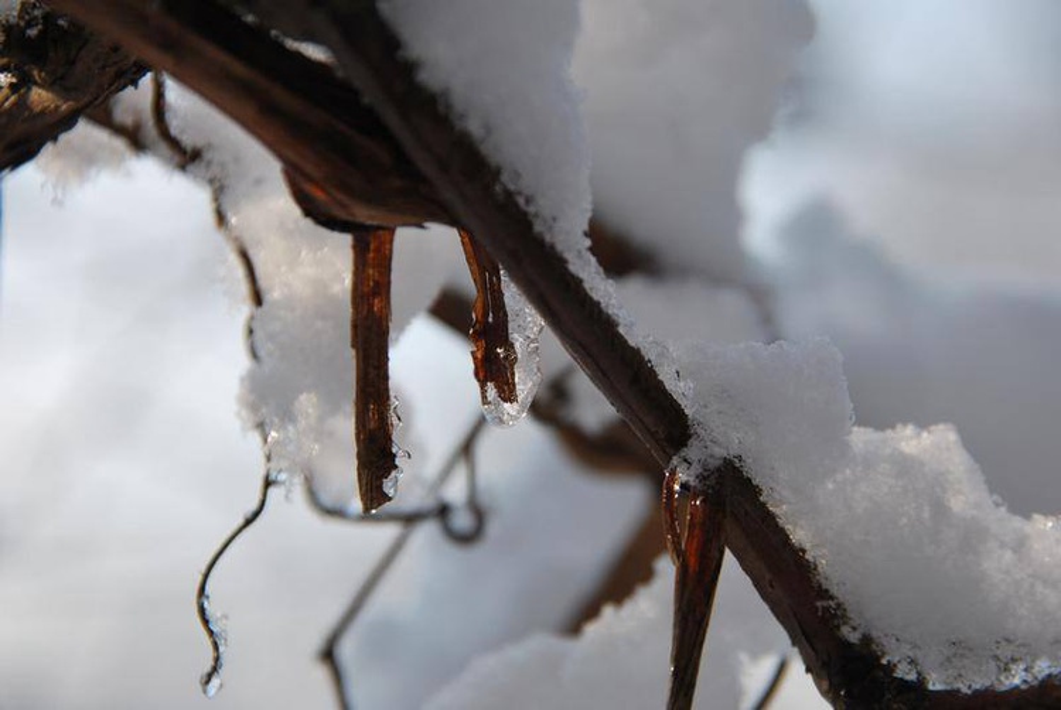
Measure the thin dark wire-like stem at (204,587) to the surface at (333,389), straight line.

0.053 m.

Measure the peeling bark strip at (372,365) to the ice droplet at (525,358), straight line.

0.035 m.

Measure the surface at (330,309) to the surface at (502,82), straight line.

0.105 m.

Out of the surface at (333,389) and the ice droplet at (525,358), which one is the farther away?

The surface at (333,389).

